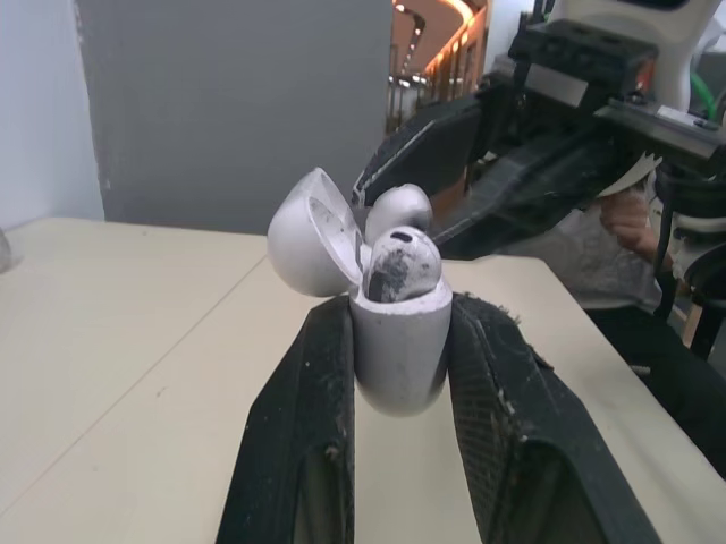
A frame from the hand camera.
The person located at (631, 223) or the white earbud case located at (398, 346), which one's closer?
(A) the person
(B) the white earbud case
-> B
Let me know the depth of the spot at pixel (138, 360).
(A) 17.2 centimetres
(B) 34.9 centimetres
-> B
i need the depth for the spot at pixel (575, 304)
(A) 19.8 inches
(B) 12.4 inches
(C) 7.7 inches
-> A
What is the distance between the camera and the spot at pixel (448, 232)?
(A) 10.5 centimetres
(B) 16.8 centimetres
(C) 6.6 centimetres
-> A
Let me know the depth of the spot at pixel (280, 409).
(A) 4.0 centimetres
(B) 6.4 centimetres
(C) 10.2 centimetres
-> B
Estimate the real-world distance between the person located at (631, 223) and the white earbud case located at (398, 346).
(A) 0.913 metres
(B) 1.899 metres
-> A
